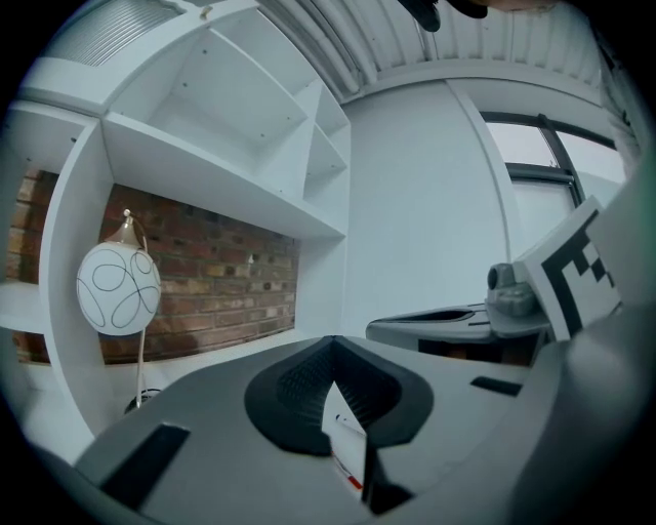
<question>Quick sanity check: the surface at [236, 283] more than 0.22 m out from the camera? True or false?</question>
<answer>True</answer>
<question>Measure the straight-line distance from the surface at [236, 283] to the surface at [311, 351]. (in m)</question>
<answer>0.547</answer>
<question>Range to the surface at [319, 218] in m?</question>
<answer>0.440</answer>
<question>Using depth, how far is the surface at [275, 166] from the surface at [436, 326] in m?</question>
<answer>0.527</answer>
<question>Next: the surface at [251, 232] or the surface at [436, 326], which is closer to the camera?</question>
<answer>surface at [436, 326]</answer>
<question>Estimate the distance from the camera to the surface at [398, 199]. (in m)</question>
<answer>0.761</answer>
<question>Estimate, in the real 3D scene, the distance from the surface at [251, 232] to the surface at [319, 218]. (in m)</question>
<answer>0.305</answer>
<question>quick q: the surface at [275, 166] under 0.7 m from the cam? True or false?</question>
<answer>True</answer>
